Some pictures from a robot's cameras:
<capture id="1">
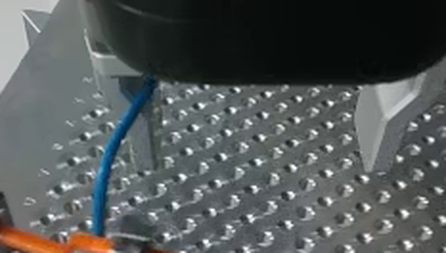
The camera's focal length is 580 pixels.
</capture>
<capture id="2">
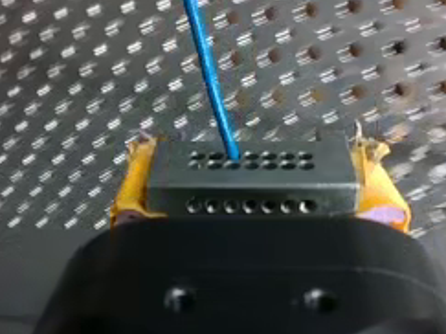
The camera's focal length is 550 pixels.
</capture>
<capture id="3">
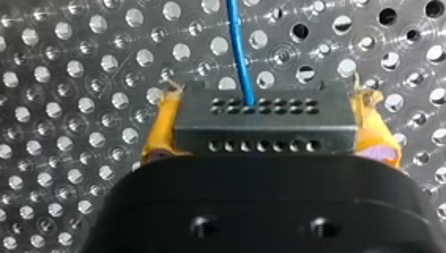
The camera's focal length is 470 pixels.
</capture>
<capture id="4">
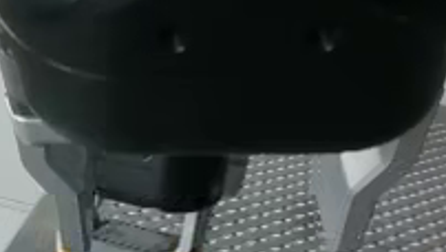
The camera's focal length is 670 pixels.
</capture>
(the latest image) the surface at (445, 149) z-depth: 79.8 cm
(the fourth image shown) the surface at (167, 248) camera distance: 29.5 cm
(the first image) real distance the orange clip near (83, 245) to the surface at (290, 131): 26.4 cm
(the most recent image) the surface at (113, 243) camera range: 28.9 cm
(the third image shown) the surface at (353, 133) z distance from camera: 11.7 cm
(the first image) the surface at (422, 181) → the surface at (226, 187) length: 11.0 cm
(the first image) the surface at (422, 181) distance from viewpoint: 32.8 cm
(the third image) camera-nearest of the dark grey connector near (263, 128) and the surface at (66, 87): the dark grey connector near (263, 128)
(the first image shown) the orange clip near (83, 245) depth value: 9.4 cm
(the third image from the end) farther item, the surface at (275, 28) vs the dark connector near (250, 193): the surface at (275, 28)
